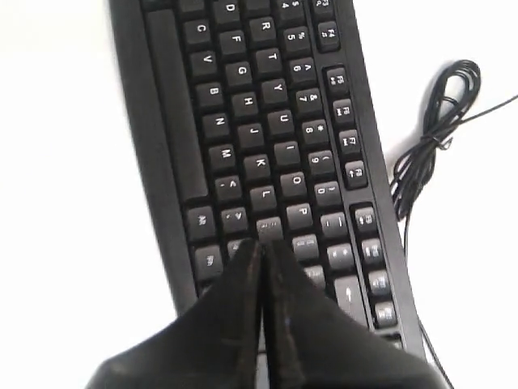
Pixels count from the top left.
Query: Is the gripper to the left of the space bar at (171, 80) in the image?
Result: Nope
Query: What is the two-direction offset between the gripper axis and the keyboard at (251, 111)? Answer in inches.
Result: Left by 0.2 in, then up by 1.1 in
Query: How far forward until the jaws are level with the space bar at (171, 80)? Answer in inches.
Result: Roughly 5.4 in
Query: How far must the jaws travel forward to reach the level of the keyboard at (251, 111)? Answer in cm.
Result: Roughly 13.3 cm
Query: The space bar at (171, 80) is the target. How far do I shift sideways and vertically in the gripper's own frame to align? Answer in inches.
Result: Left by 2.0 in, then up by 1.8 in
